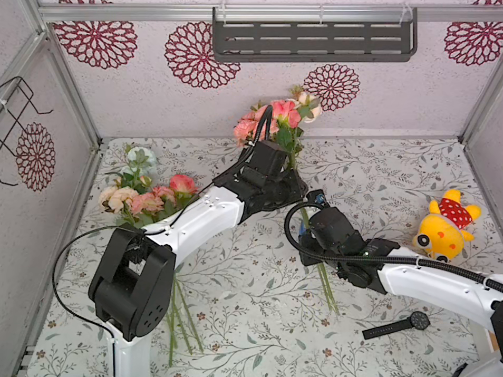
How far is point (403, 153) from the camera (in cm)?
120.8
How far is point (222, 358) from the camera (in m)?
0.831
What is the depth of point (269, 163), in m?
0.711
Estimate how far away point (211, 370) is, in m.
0.811
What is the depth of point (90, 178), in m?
1.174
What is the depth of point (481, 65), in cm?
108.5
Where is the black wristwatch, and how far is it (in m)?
(419, 320), 0.873 m
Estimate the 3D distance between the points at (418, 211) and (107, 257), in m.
0.830
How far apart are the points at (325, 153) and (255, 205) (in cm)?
56.8
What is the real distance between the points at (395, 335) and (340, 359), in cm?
13.7
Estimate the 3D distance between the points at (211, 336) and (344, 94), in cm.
76.1
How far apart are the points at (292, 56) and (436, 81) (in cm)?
46.4
